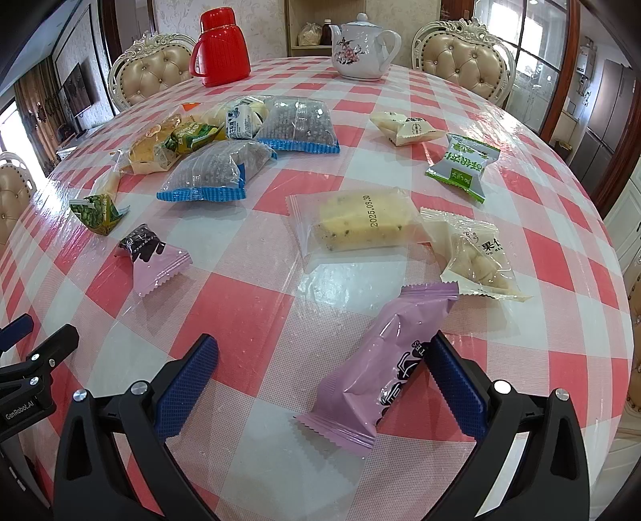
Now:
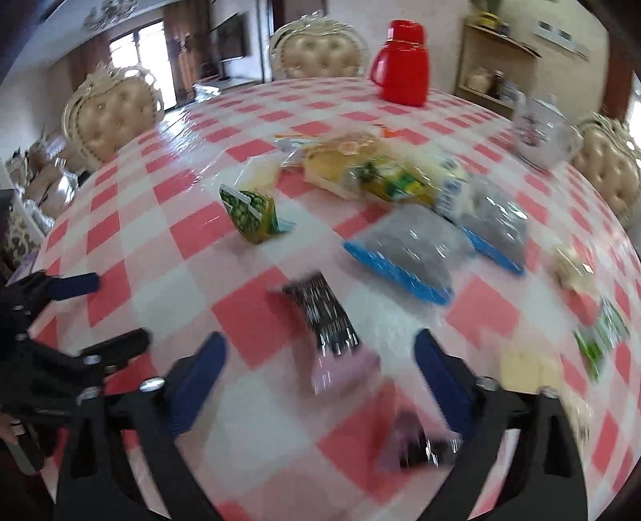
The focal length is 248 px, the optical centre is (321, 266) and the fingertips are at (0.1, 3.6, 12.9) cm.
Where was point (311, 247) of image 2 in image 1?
[142, 215]
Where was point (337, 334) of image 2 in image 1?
[148, 249]
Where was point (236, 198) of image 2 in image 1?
[81, 205]
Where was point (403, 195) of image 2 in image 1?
[196, 140]
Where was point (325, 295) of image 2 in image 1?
[142, 232]
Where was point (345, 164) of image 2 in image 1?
[155, 143]
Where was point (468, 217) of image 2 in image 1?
[261, 130]
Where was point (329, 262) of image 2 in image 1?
[155, 217]
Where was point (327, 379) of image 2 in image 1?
[145, 285]
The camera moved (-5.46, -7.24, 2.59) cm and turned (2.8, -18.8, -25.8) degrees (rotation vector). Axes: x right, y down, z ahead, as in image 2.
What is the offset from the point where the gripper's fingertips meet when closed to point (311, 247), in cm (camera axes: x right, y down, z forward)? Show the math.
In image 1: (142, 215)
Lens distortion: too large to triangulate
Depth by eye ≈ 19.0 cm
Right of the camera = (x − centre x) × depth ÷ focal length = (311 − 321) × 19.0 ÷ 248 = -0.8 cm
Down from the camera = (y − centre y) × depth ÷ focal length = (247 − 266) × 19.0 ÷ 248 = -1.5 cm
Offset = (right, down, depth) − fingertips = (-0.8, -1.5, 19.0) − (0.1, 3.6, 12.9) = (-0.9, -5.1, 6.1) cm
If I closed now, would that point be between the fingertips? no
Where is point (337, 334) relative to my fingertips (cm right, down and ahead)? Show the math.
In image 1: (148, 249)
Lens distortion: too large to triangulate
Depth by eye ≈ 11.9 cm
Right of the camera = (x − centre x) × depth ÷ focal length = (337 − 321) × 11.9 ÷ 248 = 0.8 cm
Down from the camera = (y − centre y) × depth ÷ focal length = (334 − 266) × 11.9 ÷ 248 = 3.3 cm
Offset = (right, down, depth) − fingertips = (0.8, 3.3, 11.9) − (0.1, 3.6, 12.9) = (0.7, -0.3, -1.0) cm
If I closed now, would that point be between the fingertips? yes
